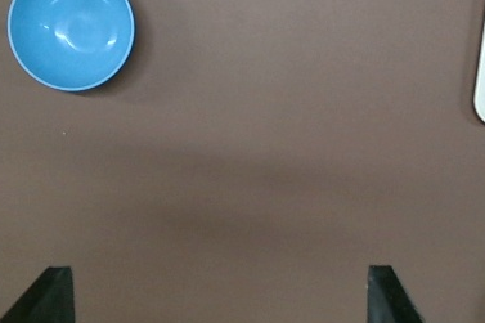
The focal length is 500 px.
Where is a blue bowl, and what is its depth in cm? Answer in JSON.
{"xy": [71, 23], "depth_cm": 55.8}
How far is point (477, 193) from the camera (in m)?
0.584
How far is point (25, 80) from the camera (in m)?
0.577
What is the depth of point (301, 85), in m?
0.578
